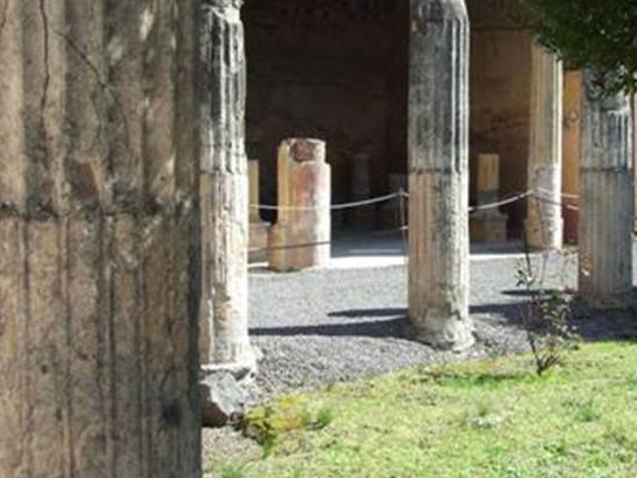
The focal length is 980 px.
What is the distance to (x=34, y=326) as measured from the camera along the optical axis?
189cm

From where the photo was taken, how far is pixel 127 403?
191 centimetres

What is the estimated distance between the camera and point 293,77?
759 inches

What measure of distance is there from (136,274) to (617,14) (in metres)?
1.76

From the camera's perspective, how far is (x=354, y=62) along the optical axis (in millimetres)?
20055

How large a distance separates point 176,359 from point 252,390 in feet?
15.4

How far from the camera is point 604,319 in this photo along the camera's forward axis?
900 centimetres

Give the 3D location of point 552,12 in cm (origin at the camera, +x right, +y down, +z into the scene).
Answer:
(75, -73, 309)

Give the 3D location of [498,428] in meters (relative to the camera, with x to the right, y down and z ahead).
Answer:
(0.98, 1.03, 5.34)

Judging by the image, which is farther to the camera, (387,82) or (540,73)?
(387,82)

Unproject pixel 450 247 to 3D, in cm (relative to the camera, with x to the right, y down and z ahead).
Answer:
(104, 7, 775)

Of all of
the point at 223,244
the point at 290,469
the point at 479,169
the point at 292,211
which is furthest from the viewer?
the point at 479,169

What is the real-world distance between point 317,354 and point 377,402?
1375 mm

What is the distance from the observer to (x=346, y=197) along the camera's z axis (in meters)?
19.3

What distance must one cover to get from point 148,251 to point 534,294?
6866 millimetres

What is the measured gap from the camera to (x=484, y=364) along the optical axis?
717 cm

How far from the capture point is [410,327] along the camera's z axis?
805 cm

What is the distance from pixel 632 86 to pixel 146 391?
2040 millimetres

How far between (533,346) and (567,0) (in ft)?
13.6

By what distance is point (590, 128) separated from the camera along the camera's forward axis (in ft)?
30.9

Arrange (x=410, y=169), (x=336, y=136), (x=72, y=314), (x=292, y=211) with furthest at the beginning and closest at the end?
(x=336, y=136)
(x=292, y=211)
(x=410, y=169)
(x=72, y=314)

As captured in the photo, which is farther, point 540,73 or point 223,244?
point 540,73

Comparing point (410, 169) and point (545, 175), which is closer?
point (410, 169)
